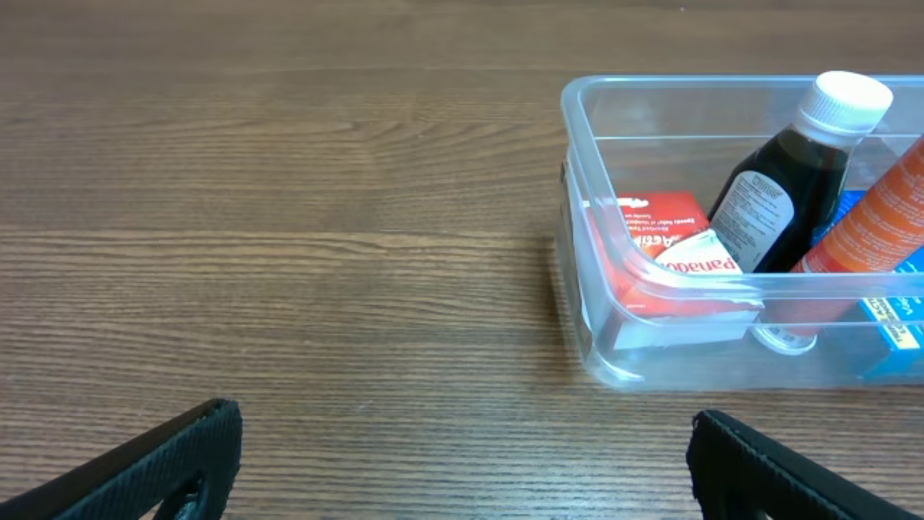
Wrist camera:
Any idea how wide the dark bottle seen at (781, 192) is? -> 4.0 centimeters.
